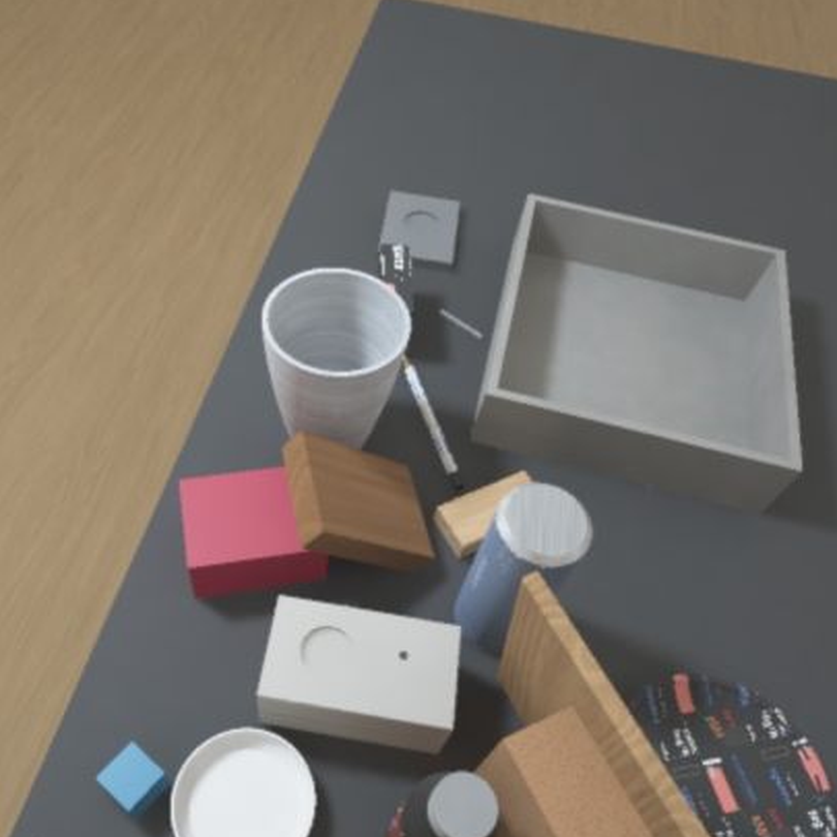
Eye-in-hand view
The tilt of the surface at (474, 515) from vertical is 90°.
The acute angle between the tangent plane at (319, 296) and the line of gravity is 5°.
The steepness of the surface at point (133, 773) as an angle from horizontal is 0°.
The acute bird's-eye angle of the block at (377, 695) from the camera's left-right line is 6°.
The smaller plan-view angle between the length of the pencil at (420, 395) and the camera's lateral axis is 71°.
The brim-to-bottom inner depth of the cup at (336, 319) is 12.0 cm.
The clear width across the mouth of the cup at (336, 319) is 9.2 cm.
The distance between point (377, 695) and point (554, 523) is 14.0 cm.
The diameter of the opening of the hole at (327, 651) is 3.2 cm.
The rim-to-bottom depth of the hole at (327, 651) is 0.3 cm.
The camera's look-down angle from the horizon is 51°.
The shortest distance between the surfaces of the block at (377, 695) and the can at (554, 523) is 1.9 cm.
